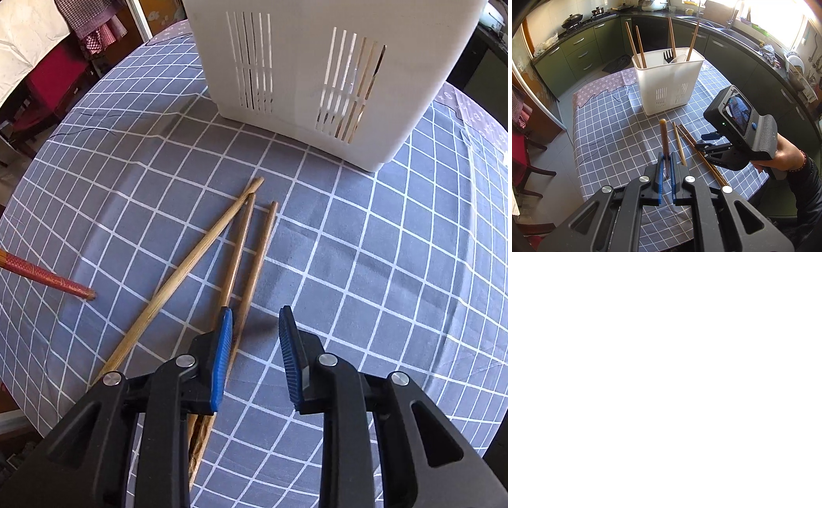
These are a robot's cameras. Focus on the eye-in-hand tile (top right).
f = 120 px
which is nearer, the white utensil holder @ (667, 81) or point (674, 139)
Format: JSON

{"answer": "white utensil holder @ (667, 81)"}

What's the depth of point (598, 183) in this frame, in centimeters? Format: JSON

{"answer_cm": 23.2}

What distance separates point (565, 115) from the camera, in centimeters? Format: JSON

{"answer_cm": 111.2}

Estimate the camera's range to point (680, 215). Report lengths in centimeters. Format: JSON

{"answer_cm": 21.2}

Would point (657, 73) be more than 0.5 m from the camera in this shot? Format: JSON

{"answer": false}

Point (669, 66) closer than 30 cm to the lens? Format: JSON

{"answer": true}

